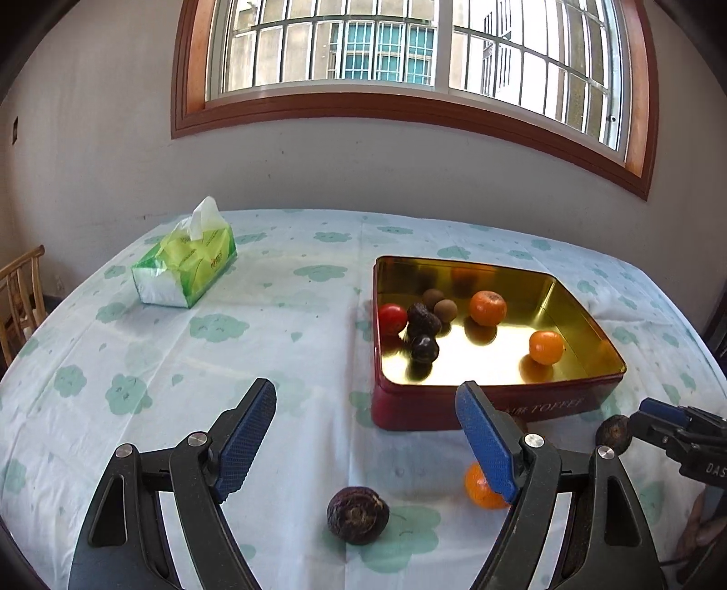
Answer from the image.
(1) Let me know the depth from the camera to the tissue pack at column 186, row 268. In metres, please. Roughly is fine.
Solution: 0.27 metres
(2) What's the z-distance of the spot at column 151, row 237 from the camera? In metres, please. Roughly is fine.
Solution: 0.46 metres
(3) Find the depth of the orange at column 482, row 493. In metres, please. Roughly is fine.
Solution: 0.12 metres
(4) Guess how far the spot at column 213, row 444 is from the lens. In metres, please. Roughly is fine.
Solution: 0.07 metres
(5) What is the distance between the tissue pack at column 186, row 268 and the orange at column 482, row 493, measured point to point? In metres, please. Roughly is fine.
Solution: 0.34 metres
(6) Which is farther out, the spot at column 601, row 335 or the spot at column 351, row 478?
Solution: The spot at column 601, row 335
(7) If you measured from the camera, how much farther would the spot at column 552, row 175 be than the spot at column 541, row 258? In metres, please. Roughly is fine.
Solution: 0.10 metres
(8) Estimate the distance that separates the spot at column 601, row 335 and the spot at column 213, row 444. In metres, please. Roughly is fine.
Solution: 0.32 metres
